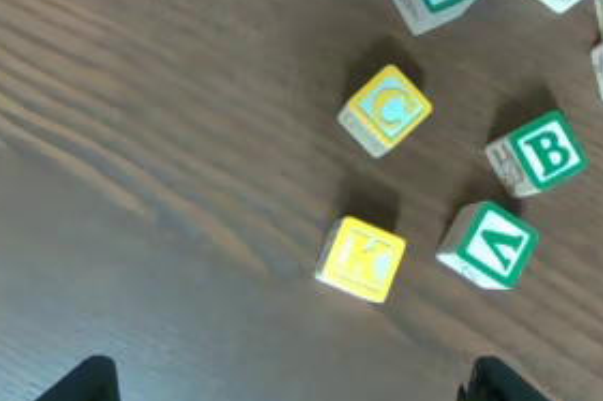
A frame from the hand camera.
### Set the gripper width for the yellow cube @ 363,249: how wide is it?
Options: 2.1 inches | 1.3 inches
1.3 inches

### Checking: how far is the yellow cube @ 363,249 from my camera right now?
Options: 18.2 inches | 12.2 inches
12.2 inches

